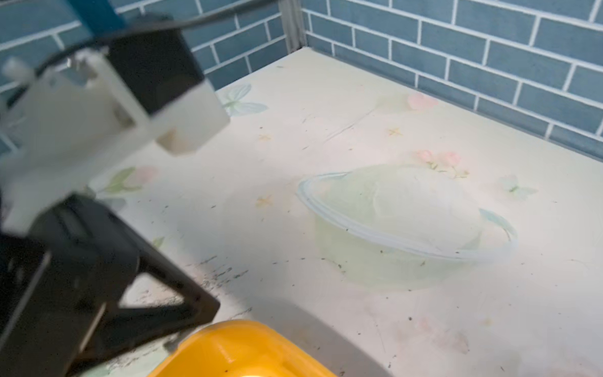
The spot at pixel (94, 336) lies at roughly 15.0 cm from the camera.
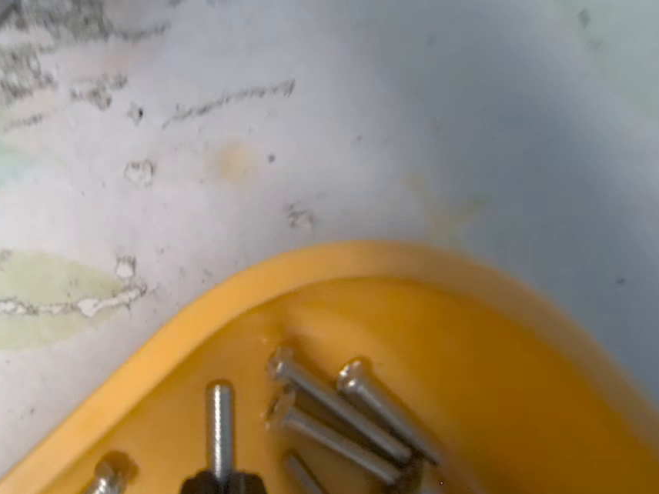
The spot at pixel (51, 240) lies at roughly 12.8 cm from the camera.
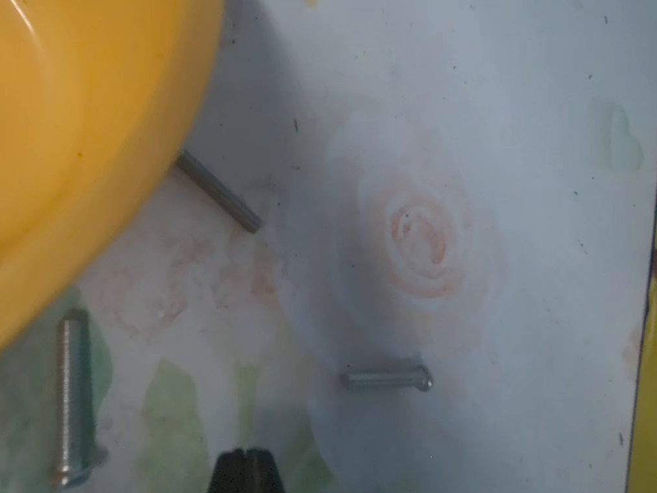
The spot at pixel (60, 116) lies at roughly 9.5 cm from the camera.
